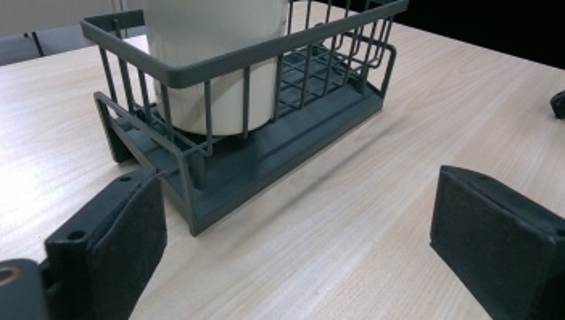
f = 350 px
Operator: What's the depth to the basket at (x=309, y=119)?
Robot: I'd say 29 centimetres.
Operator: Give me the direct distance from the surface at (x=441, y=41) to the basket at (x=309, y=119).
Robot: Close to 38 centimetres.
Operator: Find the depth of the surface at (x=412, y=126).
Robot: Depth: 33 centimetres.
